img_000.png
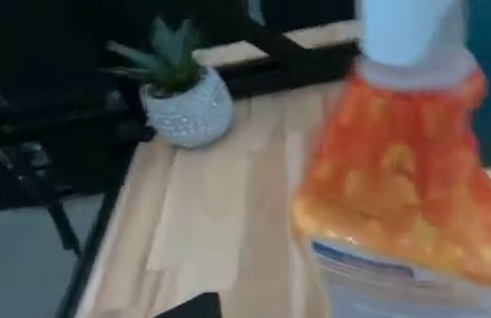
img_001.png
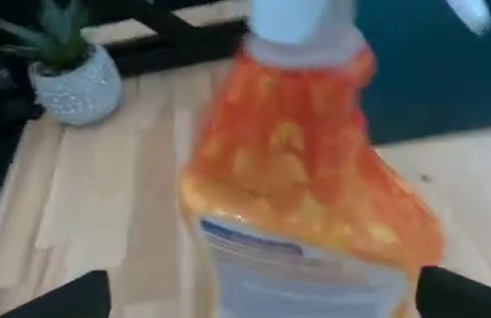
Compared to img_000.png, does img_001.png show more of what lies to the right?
yes
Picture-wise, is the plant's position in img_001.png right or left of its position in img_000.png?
left
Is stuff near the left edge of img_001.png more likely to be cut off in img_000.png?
no
